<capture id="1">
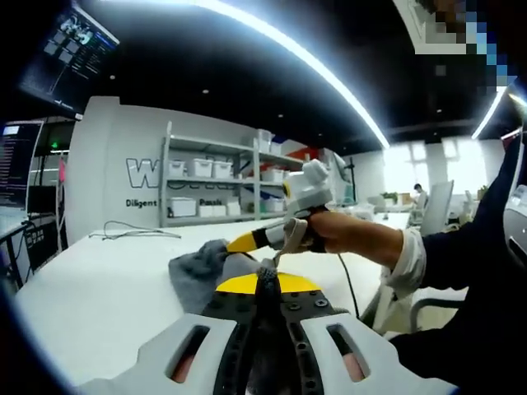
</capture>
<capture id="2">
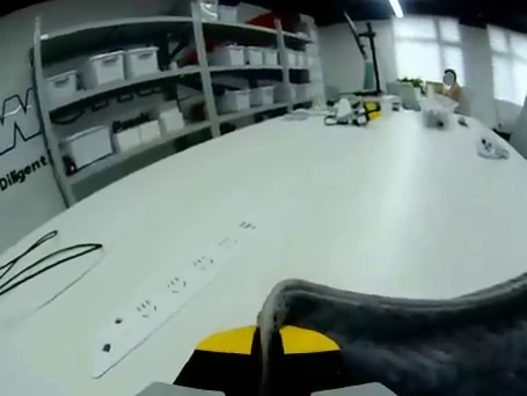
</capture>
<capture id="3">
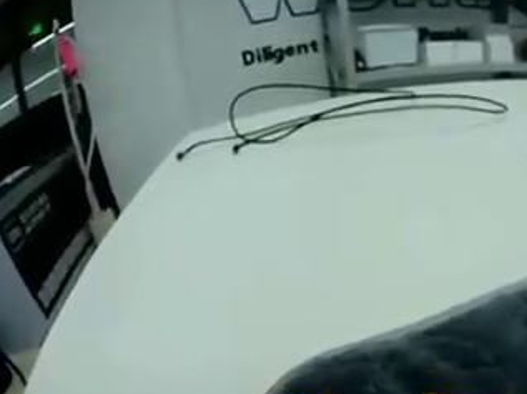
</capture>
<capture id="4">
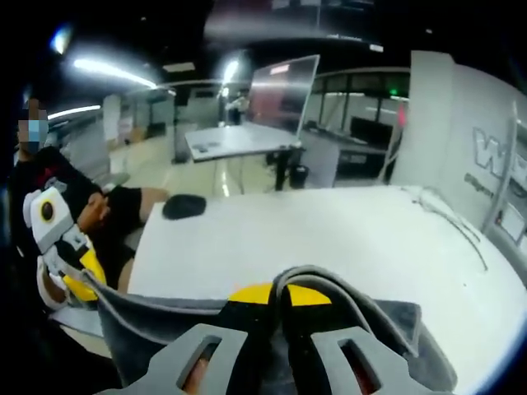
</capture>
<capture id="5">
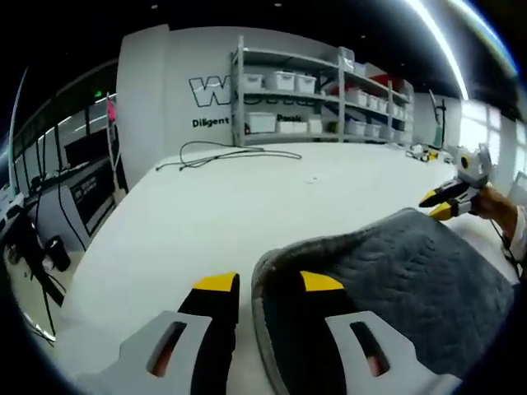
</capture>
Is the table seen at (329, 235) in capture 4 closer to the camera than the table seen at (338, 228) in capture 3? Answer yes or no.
No.
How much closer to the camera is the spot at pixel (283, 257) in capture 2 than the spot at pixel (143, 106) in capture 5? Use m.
1.39 meters.
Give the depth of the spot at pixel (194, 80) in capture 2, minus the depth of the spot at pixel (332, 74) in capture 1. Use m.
0.84 meters.
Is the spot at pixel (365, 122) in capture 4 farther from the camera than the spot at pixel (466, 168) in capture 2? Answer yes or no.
Yes.
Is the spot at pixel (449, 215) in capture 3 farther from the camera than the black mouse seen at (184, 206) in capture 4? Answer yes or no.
No.
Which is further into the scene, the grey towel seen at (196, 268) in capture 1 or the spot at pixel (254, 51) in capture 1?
The spot at pixel (254, 51) in capture 1.
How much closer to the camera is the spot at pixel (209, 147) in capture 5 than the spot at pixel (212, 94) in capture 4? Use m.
1.25 meters.
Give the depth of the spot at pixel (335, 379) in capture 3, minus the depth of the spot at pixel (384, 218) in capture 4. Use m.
-0.28 meters.
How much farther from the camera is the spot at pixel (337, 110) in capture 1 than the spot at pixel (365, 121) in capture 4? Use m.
0.51 meters.
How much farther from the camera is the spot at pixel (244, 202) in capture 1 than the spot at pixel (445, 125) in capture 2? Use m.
2.70 meters.
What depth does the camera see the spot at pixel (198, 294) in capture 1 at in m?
Around 0.25 meters.
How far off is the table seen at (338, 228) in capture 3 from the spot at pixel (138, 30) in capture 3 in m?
Around 2.40 meters.
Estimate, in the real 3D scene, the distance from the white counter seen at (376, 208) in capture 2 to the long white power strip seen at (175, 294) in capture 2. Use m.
Around 0.28 meters.
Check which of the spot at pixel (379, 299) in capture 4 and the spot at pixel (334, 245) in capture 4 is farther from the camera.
The spot at pixel (334, 245) in capture 4.
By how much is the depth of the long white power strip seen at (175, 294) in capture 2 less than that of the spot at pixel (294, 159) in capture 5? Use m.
0.38 meters.
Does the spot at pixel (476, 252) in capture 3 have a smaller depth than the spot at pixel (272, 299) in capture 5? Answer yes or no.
No.
